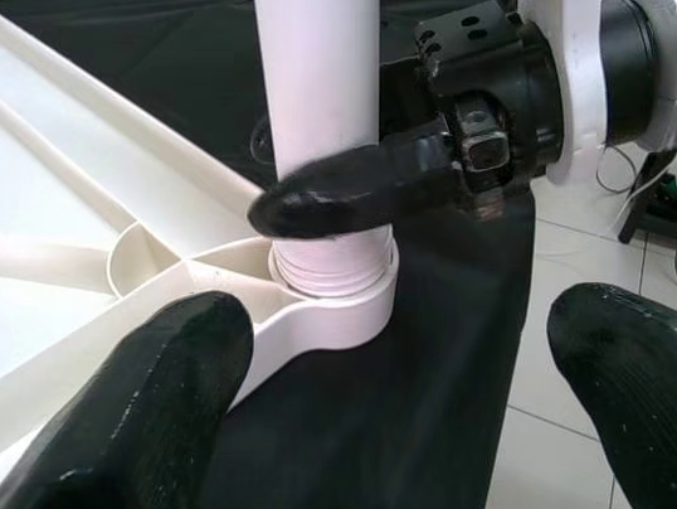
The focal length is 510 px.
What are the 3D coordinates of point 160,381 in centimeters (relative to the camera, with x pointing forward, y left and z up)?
(6.7, 2.3, -1.6)

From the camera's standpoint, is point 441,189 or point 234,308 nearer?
point 234,308

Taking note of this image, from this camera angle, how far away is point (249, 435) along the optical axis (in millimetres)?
185

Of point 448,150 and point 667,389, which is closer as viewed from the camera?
point 667,389

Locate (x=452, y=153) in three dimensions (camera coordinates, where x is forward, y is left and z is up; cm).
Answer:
(14.9, -3.3, 2.9)

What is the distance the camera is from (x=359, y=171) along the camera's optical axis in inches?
6.02

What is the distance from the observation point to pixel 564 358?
0.092m

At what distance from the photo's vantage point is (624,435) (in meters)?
0.074

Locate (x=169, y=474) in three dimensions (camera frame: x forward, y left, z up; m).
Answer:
(0.066, 0.022, -0.028)

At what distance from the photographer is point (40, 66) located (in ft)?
1.132

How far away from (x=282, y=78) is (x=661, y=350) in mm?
124

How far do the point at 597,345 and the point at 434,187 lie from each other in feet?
0.256

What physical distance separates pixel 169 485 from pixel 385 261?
14.7 centimetres

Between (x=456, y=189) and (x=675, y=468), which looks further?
(x=456, y=189)

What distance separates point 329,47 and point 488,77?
4.6cm

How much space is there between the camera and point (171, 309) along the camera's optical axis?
8.4 cm

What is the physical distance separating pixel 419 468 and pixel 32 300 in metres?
0.172

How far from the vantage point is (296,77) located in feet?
0.503

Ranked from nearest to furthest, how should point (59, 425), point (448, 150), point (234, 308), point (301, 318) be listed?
point (59, 425) < point (234, 308) < point (448, 150) < point (301, 318)

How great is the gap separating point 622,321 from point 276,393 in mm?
142

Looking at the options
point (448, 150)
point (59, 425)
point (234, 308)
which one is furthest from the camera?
point (448, 150)

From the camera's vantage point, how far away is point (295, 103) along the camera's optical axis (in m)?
0.158

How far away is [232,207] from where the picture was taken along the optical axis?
0.244m
